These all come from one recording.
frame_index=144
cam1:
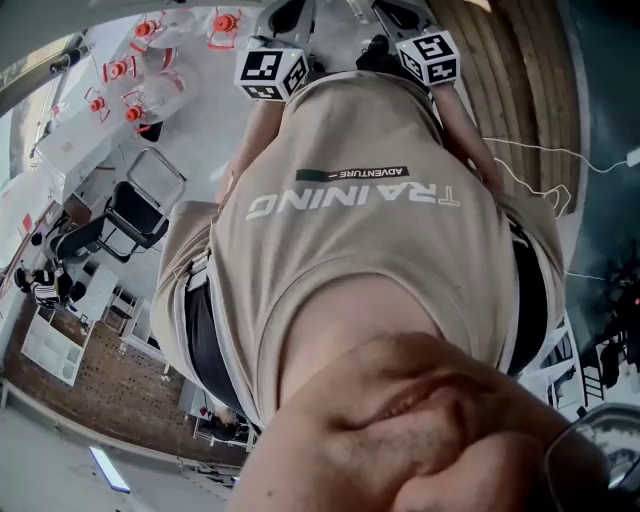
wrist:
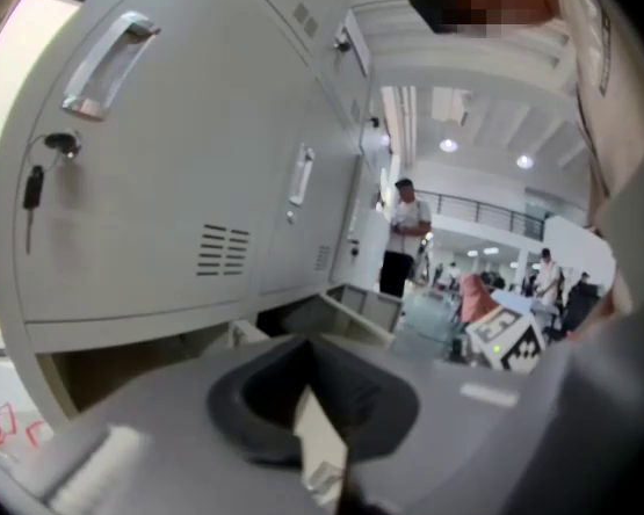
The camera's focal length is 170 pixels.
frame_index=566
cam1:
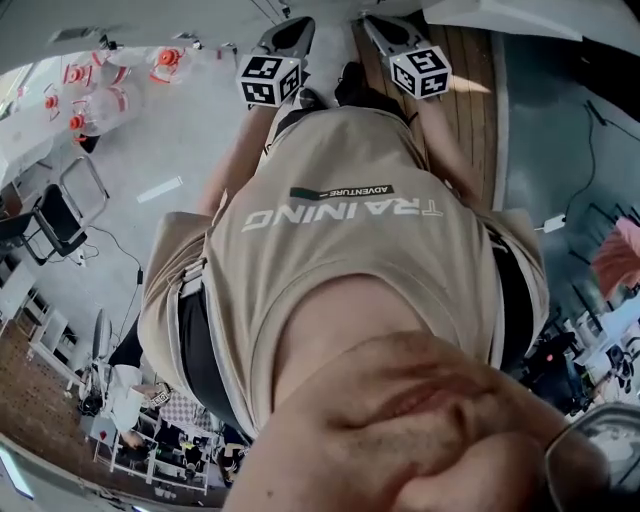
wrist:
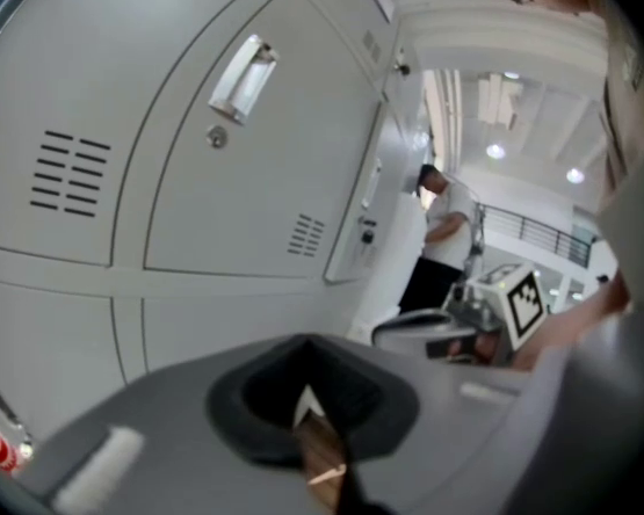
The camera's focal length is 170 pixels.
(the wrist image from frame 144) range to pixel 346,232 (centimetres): 53.2
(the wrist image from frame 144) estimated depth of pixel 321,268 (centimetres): 46.5
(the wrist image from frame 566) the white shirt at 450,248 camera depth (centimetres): 110.1
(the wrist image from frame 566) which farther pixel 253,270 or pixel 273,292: pixel 273,292
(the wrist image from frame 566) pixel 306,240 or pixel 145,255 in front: pixel 145,255
